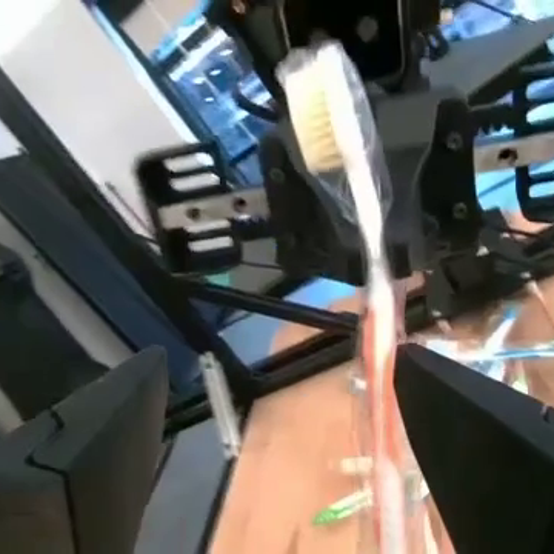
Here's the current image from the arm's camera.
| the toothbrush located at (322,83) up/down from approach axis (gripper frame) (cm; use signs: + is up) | 5.7 |
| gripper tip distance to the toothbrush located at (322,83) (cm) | 6.9 |
